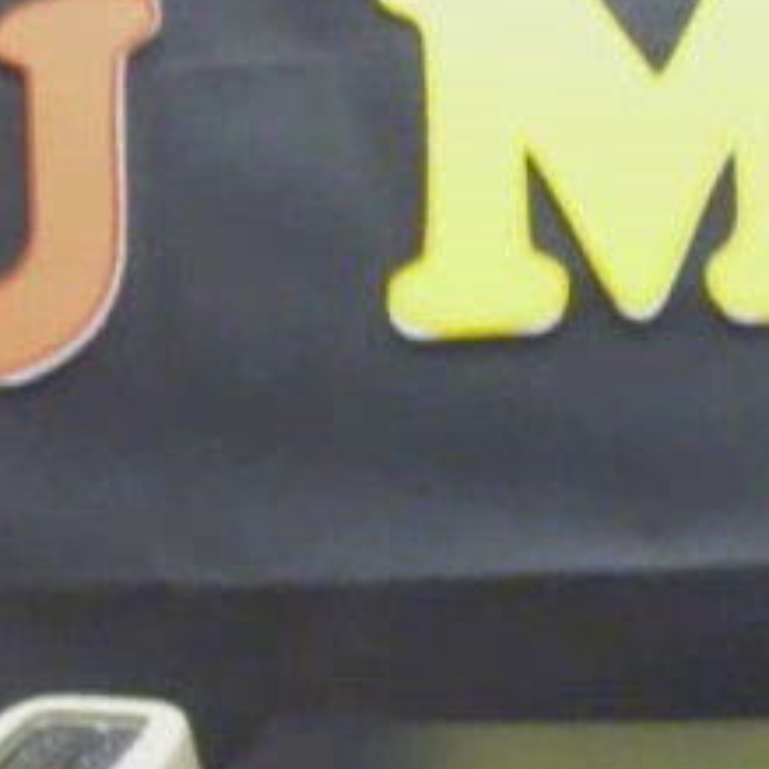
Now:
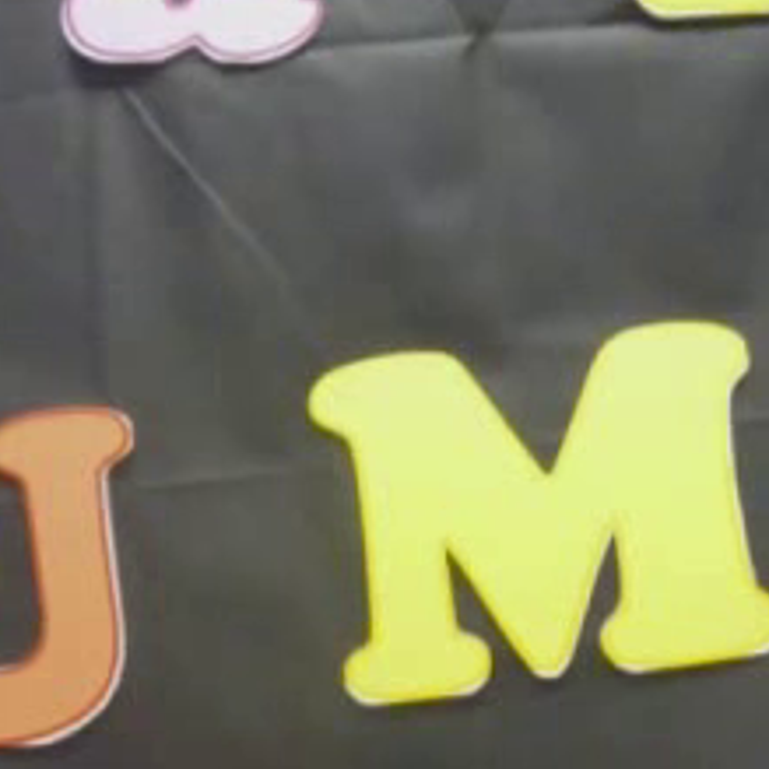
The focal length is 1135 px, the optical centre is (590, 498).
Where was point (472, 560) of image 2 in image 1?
[557, 167]
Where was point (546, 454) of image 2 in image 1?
[657, 53]
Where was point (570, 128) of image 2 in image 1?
out of view
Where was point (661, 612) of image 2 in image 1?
out of view
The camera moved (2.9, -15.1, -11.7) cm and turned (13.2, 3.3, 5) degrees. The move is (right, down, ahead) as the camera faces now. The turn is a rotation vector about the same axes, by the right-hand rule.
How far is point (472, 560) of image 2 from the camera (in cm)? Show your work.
Same point in image 1: (557, 167)
Lens distortion: too large to triangulate
Estimated depth ≈ 88.9 cm
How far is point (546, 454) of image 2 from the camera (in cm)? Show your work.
Same point in image 1: (657, 53)
Lens distortion: too large to triangulate
Estimated depth ≈ 90.6 cm
